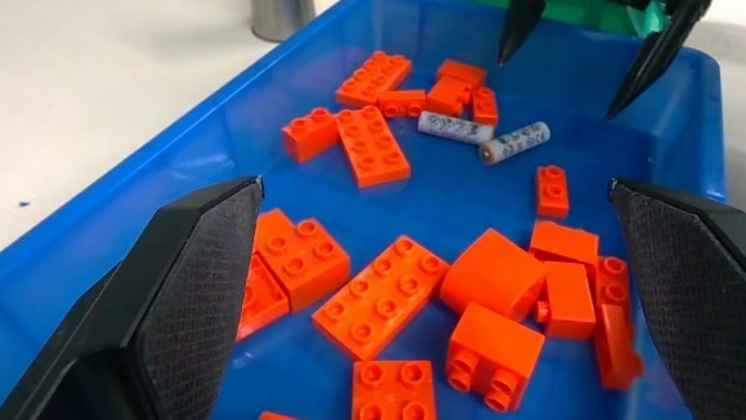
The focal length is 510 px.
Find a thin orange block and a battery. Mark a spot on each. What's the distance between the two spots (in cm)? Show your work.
Thin orange block: pixel (491, 349), depth ≈ 18.1 cm
Battery: pixel (503, 147), depth ≈ 29.3 cm
Gap in the image plane ≈ 8.0 cm
Depth gap = 29.3 − 18.1 = 11.2 cm
Distance = √(gap in the image plane² + depth gap²) = √(8.0² + 11.2²) = 13.8 cm
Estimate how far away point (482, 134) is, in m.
0.30
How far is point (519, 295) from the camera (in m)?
0.20
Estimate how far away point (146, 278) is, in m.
0.06
